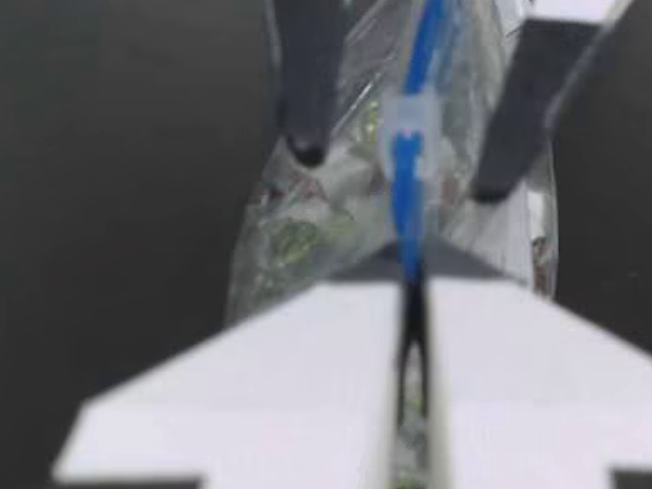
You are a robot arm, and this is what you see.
Operator: From where this photo was taken, how far away is the surface at [24, 267]? Answer in cm. Format: JSON
Robot: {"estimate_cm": 32.3}
Operator: In the actual world, the surface at [24, 267] is how far from the surface at [211, 46]? Answer in cm. Format: JSON
Robot: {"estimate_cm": 11.3}
Operator: Range to the surface at [576, 204]? Answer in cm. Format: JSON
Robot: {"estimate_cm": 34.2}
Operator: Guess how far the surface at [211, 46] is from the lens. Answer in cm. Format: JSON
Robot: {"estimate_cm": 39.1}
Operator: distance camera the surface at [556, 238]
Answer in cm. Format: JSON
Robot: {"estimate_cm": 32.1}
Operator: Range to the surface at [129, 370]? Answer in cm. Format: JSON
Robot: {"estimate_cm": 30.0}
